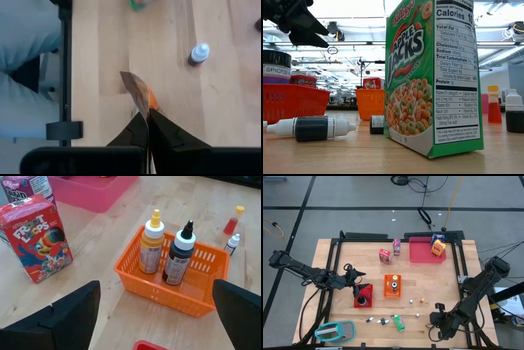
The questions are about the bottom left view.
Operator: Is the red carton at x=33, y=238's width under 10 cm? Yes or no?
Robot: yes
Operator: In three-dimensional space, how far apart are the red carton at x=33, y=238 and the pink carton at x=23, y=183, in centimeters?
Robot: Approximately 10.6 cm.
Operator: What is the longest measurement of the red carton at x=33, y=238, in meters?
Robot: I'd put the red carton at x=33, y=238 at 0.126 m.
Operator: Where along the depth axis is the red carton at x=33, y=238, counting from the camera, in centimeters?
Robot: 27.0 cm from the camera.
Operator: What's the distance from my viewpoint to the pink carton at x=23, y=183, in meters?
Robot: That's 0.309 m.
